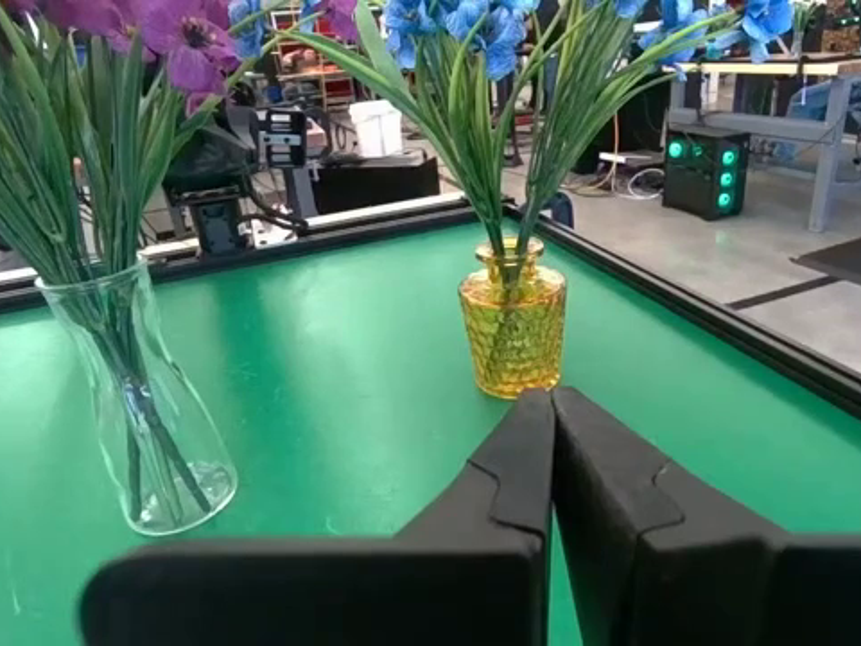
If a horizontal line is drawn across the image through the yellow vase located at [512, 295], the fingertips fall below it.
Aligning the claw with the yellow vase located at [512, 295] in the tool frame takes 0.7 cm right and 6.2 cm down.
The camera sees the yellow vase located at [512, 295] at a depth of 37.5 cm.
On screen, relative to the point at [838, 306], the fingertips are lower.
